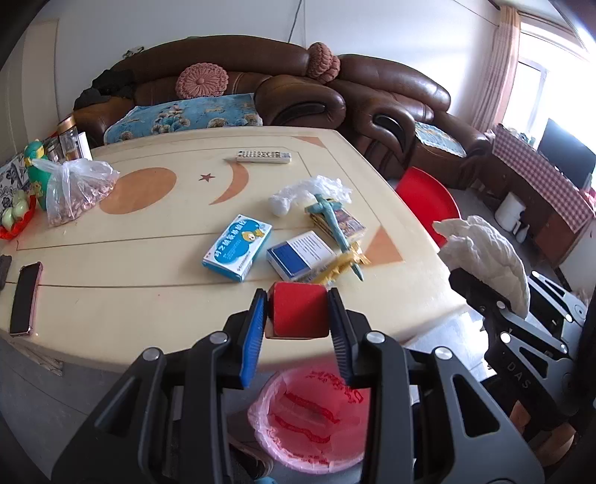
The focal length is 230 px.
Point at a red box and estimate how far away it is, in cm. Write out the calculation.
Position in the image: (299, 314)
Edges: (299, 282), (299, 339)
Size in the image = 339 − 282 = 57 px
Physical size ≈ 2.8 cm
Depth = focal length × physical size ÷ size in the image = 230 × 2.8 ÷ 57 = 11.3 cm
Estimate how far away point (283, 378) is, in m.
0.414
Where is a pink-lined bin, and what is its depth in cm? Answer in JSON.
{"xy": [309, 417], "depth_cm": 51.8}
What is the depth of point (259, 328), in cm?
9.9
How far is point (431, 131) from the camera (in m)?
1.430
